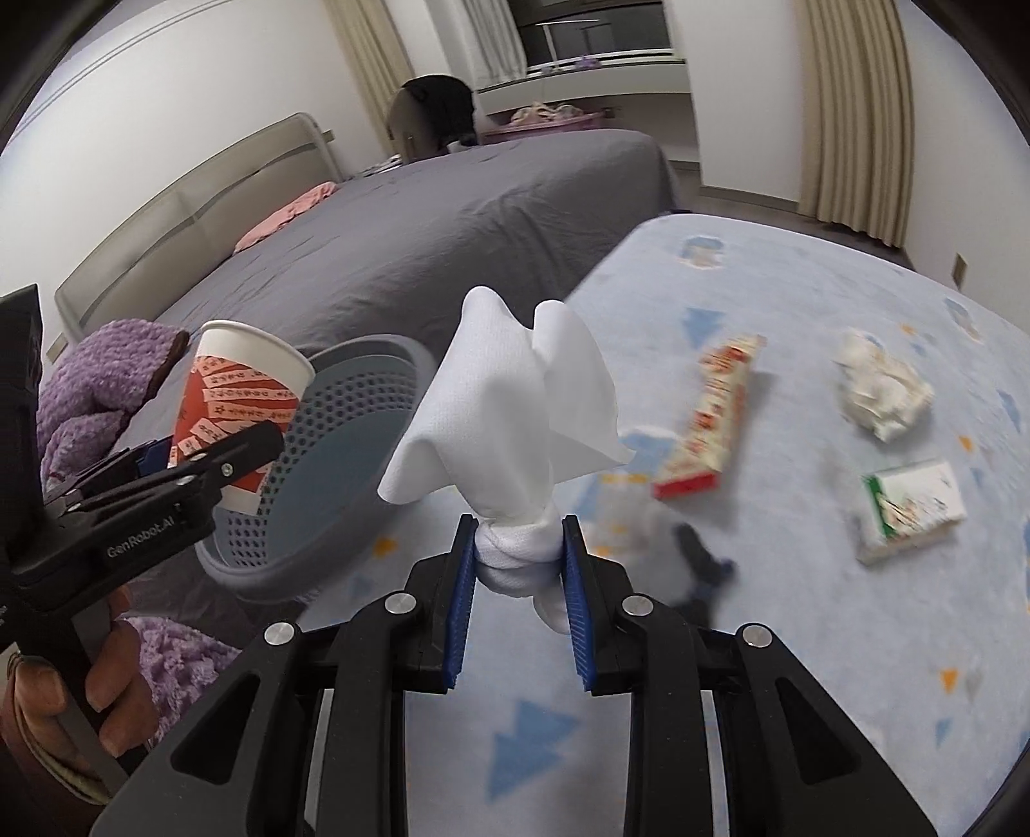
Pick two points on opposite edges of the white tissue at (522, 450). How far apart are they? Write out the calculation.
Actual size ≈ 7.2 cm
Edges: (477, 548), (582, 321)
Size in pixels = √((582 − 477)² + (548 − 321)²) = 250 px
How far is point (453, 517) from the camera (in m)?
0.222
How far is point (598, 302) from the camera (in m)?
0.328
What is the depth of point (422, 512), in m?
0.230
